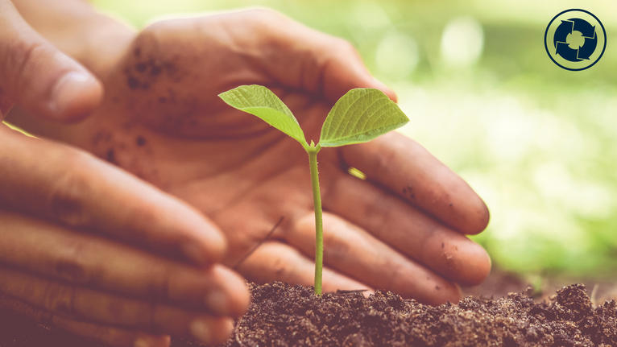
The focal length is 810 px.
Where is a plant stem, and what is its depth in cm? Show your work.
Location: (317, 216)
Opposite edges: (311, 142), (320, 294)
Apparent size = √((320 − 311)² + (294 − 142)²) = 152 px
Physical size ≈ 6.2 cm
Distance = focal length × physical size ÷ apparent size = 810 × 6.2 ÷ 152 = 33.0 cm
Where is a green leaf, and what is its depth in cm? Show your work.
Location: (360, 118)
Opposite edges: (321, 132), (397, 105)
Apparent size = √((397 − 321)² + (132 − 105)²) = 81 px
Physical size ≈ 3.2 cm
Distance = focal length × physical size ÷ apparent size = 810 × 3.2 ÷ 81 = 32.0 cm
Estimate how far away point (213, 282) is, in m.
0.282
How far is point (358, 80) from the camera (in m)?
0.408
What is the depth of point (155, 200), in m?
0.288
